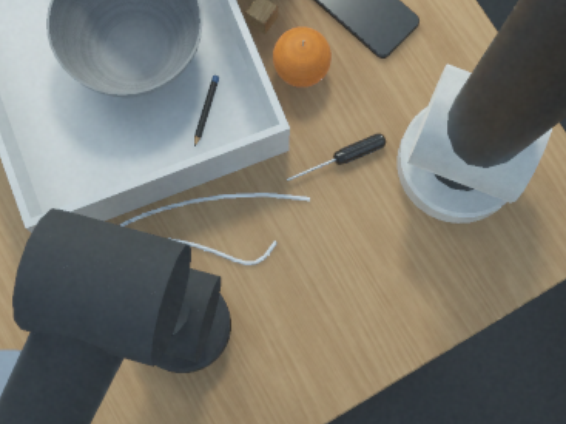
> What's the camera depth reading for the bowl at [124, 31]?
[A] 97.0 centimetres
[B] 22.9 centimetres
[C] 47.1 centimetres
[A] 97.0 centimetres
> What's the range from the camera to the block at [261, 14]?
[A] 358.1 centimetres
[B] 49.2 centimetres
[C] 184.8 centimetres
[D] 95.3 centimetres
[D] 95.3 centimetres
> Not the pixel distance, the real one: how far is the block at [261, 14] from the bowl at [124, 31]?
[A] 16.6 centimetres
[B] 7.7 centimetres
[A] 16.6 centimetres
> I want to know how far point [6, 6] is from point [90, 30].
[A] 27.8 centimetres
[B] 7.0 centimetres
[C] 11.1 centimetres
[D] 17.6 centimetres
[C] 11.1 centimetres
> Is point [6, 6] less than 200 centimetres from the camera?
[A] No
[B] Yes
[B] Yes
